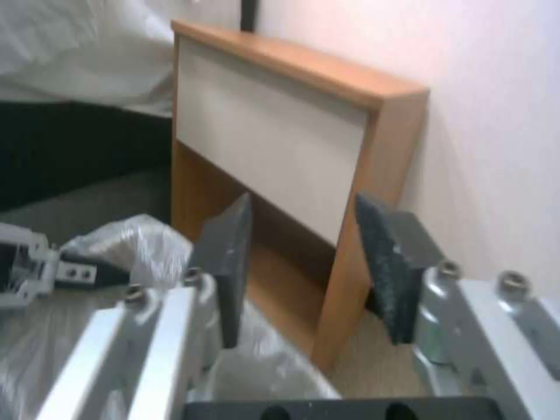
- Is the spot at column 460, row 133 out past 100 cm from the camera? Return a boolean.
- False
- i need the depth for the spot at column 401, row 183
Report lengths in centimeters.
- About 60.7 cm
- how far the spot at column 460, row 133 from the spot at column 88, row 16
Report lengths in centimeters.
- About 65.7 cm
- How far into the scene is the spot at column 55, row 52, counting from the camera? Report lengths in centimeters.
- About 40.5 cm
